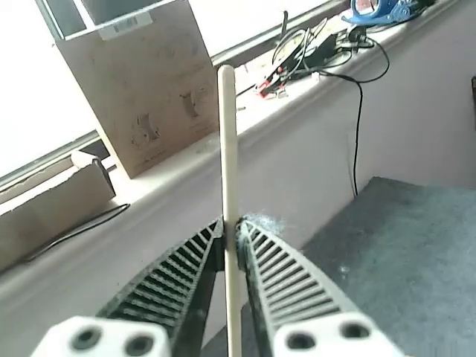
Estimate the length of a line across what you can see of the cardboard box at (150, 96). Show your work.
Real span ≈ 17.2 cm
Opposite edges: (125, 30), (172, 154)
Span in pixels = √((172 - 125)² + (154 - 30)²) = 133 px
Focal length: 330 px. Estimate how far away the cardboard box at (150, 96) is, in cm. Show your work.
Depth = focal length · real span / span in pixels = 330 · 17.2 / 133 = 42.7 cm
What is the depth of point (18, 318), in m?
0.361
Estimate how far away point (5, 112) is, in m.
0.537
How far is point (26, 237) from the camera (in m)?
0.359
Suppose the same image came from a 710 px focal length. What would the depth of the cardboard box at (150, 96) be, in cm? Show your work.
Depth = focal length · real span / span in pixels = 710 · 17.2 / 133 = 91.8 cm
